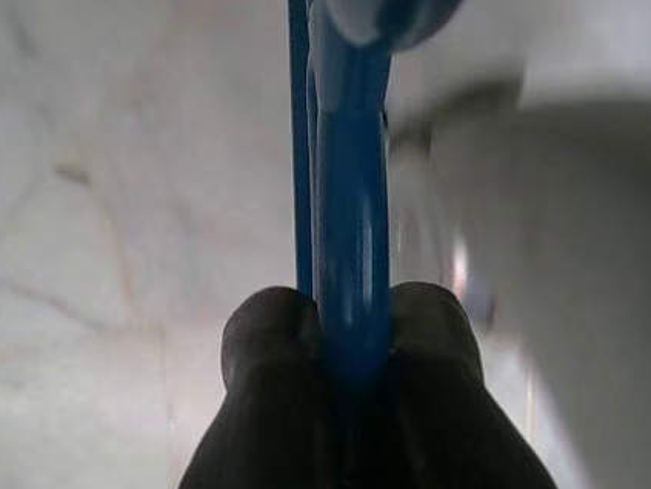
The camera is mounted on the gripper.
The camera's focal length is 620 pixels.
The depth at point (374, 369) is 3 inches.
From the lens, point (444, 377) is about 3 inches away.
Of point (114, 219) and point (347, 199), the camera is farther from point (114, 219).
The distance from point (114, 219) to point (374, 369) is 21 inches.
